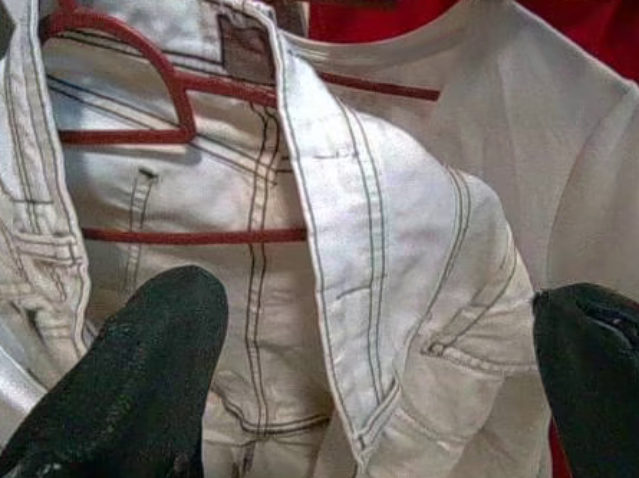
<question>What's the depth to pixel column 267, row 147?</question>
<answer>25.6 centimeters</answer>
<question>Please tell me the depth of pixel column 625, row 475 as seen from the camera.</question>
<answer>7.1 centimeters</answer>
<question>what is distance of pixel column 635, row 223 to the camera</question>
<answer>35.8 centimeters</answer>
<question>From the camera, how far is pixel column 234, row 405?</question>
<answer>31.6 centimeters</answer>
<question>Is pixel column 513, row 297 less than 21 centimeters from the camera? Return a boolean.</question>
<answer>False</answer>
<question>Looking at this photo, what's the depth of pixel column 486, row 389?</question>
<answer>31.7 centimeters</answer>
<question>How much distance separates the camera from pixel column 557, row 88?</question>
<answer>34.6 centimeters</answer>
